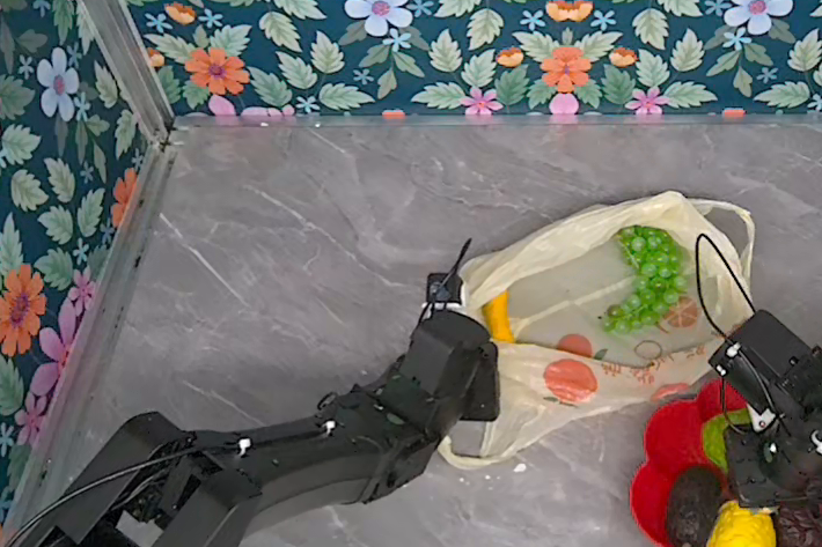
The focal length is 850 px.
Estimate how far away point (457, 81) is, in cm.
121.8
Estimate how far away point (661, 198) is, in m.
0.97
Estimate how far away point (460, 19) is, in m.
1.13
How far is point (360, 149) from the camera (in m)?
1.20
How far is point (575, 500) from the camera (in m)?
0.89
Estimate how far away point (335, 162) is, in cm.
119.3
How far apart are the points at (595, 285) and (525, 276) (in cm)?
13.7
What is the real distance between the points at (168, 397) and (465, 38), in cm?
58.7
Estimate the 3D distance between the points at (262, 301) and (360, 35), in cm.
37.9
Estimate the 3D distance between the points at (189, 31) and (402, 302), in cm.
47.8
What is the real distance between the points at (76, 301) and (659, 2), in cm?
84.5
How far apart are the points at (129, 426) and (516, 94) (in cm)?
82.1
